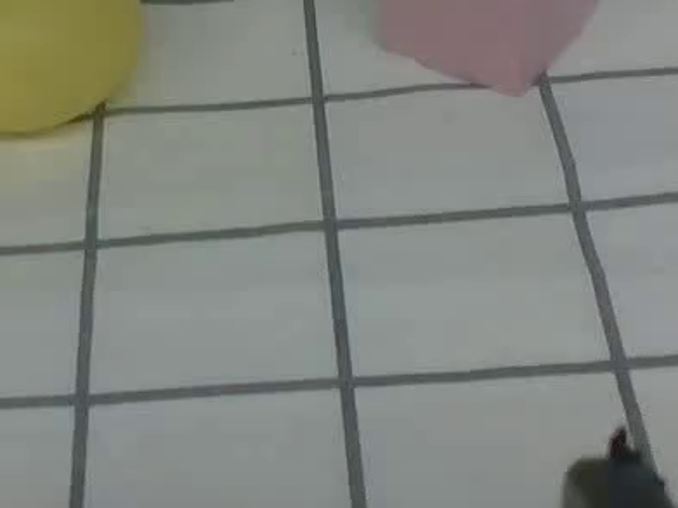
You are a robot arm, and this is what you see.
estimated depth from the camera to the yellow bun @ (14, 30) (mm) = 310
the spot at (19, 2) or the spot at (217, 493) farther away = spot at (19, 2)
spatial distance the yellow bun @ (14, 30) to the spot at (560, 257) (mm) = 116
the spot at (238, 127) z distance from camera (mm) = 328
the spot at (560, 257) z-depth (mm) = 298
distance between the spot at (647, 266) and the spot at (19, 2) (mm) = 132
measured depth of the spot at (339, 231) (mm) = 306
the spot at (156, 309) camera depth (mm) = 293
